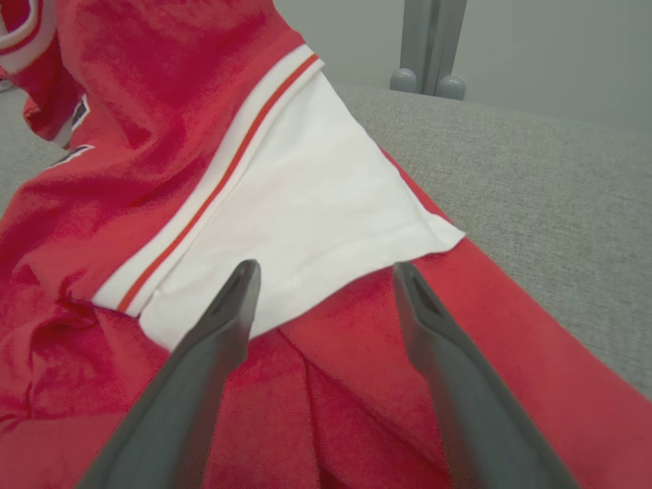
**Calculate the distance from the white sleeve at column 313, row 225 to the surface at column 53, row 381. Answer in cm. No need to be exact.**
Around 12 cm

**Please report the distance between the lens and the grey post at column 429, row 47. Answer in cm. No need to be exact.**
Around 47 cm

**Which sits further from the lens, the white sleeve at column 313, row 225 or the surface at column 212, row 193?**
The surface at column 212, row 193

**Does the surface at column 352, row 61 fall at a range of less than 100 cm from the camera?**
Yes

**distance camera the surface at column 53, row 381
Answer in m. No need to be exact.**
Around 0.12 m

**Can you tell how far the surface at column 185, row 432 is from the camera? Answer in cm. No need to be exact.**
Around 6 cm

